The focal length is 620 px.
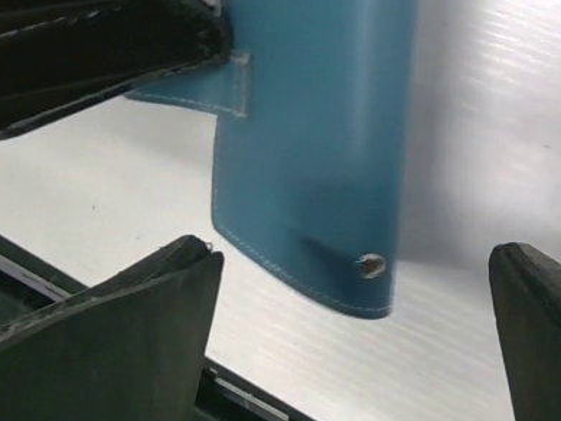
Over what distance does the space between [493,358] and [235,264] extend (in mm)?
96

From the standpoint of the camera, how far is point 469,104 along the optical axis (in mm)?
171

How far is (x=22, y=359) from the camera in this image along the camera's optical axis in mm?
80

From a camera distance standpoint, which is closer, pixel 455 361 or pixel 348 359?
pixel 455 361

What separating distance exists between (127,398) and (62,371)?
0.074 feet

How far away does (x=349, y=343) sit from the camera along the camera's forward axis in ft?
0.702

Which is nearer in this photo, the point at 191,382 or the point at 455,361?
the point at 191,382

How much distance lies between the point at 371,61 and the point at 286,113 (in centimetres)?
3.3

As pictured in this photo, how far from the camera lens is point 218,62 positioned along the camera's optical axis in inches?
7.38

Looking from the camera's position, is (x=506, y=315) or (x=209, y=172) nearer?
(x=506, y=315)

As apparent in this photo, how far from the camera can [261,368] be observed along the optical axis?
0.778 ft

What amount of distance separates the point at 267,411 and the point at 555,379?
16.0 cm

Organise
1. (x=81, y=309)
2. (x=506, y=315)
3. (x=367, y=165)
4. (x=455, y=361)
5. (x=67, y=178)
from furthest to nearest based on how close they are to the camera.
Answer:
(x=67, y=178) > (x=455, y=361) > (x=367, y=165) > (x=506, y=315) > (x=81, y=309)

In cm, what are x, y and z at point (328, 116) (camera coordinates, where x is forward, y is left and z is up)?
(15.7, -1.2, 2.4)

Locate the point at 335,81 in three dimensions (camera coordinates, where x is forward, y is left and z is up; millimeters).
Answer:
(153, -14, 32)

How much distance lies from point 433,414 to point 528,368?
9.7cm

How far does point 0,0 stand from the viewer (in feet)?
0.495

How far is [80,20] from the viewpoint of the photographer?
16.1 cm

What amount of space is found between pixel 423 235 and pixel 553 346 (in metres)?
0.090

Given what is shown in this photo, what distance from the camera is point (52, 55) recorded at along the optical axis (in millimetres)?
161

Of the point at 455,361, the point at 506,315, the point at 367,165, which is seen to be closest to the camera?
the point at 506,315

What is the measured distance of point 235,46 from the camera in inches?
7.31

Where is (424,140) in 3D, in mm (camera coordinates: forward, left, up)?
(181, -43, 21)
